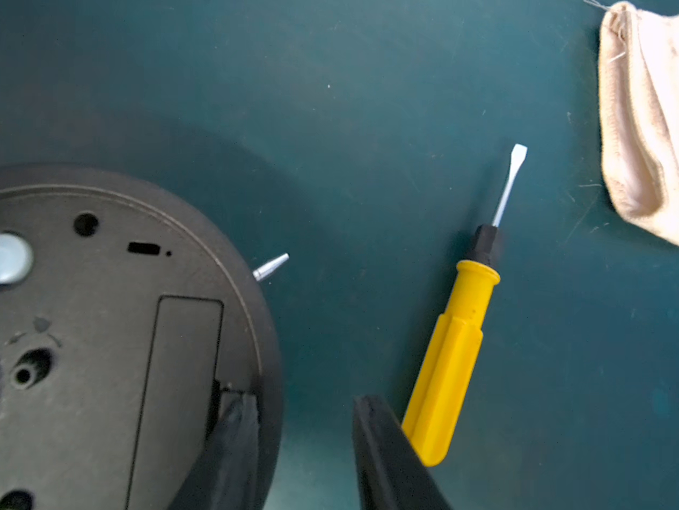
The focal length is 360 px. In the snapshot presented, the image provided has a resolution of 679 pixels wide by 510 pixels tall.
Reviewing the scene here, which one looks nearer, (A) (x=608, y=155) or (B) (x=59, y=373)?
(B) (x=59, y=373)

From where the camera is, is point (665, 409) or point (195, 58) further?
point (665, 409)

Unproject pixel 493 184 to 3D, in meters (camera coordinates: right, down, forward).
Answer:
(0.082, -0.037, 0.205)

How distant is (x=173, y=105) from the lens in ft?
0.50

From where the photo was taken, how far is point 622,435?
8.44 inches

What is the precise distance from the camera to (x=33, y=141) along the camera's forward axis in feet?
0.43

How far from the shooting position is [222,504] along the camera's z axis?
0.07 metres

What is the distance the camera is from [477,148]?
20.4 centimetres

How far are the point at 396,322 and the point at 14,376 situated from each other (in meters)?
0.14

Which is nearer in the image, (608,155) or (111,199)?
(111,199)

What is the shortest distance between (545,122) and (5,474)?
0.27 metres

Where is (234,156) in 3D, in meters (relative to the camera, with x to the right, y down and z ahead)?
(-0.049, -0.043, 0.159)

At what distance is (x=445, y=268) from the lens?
0.19 meters

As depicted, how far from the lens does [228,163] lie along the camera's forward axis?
0.518ft

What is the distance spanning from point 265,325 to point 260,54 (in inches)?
5.03

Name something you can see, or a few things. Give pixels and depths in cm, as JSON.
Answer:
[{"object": "screwdriver", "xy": [452, 349], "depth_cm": 16.9}]

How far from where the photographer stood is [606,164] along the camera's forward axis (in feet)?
0.74

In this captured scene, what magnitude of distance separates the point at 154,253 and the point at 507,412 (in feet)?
0.58
